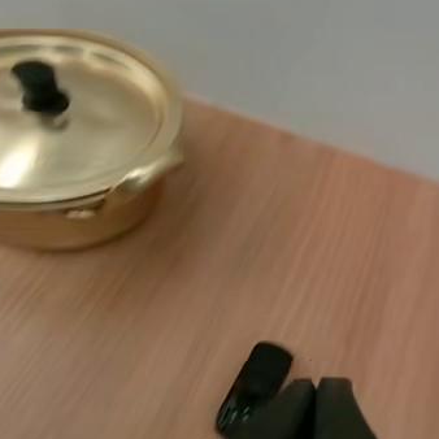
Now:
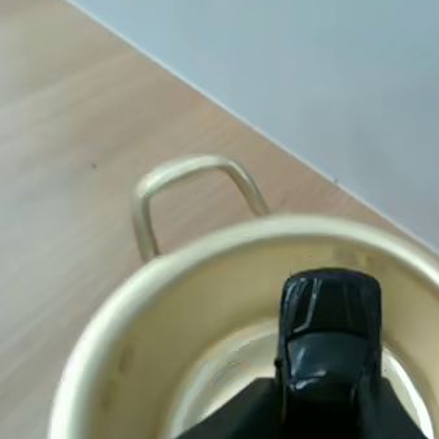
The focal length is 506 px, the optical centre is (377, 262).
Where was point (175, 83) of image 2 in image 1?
out of view
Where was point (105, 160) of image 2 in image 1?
out of view
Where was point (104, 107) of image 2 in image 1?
out of view
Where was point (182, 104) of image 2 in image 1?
out of view
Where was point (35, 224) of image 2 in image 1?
out of view
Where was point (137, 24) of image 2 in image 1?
out of view
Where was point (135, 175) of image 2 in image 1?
out of view
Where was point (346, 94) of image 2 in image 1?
out of view
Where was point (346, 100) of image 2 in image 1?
out of view
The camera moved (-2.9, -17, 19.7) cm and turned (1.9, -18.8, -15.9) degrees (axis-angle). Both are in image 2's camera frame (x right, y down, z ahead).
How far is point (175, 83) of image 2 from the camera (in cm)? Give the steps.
In image 1: out of view, so can't triangulate
Estimated depth: about 36.0 cm
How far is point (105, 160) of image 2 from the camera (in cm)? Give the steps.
In image 1: out of view, so can't triangulate
Estimated depth: about 31.3 cm
